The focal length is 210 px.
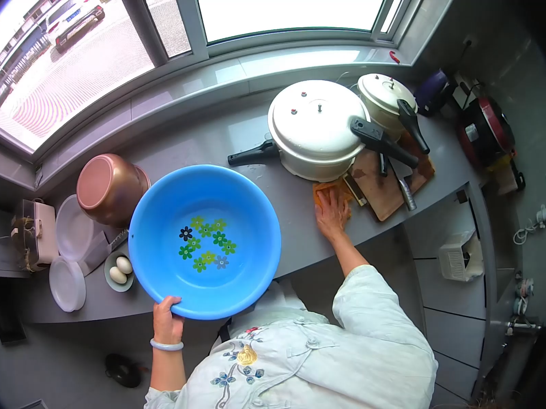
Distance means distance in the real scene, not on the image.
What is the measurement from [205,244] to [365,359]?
1.468ft

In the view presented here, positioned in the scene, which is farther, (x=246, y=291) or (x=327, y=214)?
(x=327, y=214)

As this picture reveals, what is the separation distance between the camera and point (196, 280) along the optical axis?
0.48 meters

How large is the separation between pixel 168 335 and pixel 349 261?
17.35 inches

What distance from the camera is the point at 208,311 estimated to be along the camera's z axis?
0.38 metres

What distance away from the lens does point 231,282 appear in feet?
1.59

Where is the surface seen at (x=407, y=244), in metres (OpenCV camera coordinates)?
(0.956, 0.274, 1.256)

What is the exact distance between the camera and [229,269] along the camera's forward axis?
51.1 cm

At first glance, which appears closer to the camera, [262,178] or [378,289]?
[378,289]

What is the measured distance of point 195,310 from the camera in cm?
37.2

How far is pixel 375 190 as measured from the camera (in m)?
0.61

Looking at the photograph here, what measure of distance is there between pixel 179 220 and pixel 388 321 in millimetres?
510

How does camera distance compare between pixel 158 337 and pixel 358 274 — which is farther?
pixel 358 274

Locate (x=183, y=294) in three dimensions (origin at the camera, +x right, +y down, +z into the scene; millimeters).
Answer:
(-200, 204, 418)

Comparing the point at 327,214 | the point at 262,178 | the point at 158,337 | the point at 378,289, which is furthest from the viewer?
the point at 262,178

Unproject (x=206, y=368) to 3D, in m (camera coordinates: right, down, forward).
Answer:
(-0.102, 0.264, 0.250)

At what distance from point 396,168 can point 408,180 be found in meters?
0.07

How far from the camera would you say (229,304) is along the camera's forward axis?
396 mm

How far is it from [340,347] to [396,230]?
1.25 m

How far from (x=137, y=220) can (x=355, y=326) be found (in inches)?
18.37

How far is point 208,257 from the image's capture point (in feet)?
1.67

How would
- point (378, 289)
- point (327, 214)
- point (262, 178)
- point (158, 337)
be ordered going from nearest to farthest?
point (158, 337), point (378, 289), point (327, 214), point (262, 178)

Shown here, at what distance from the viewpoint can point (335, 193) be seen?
60.8 cm
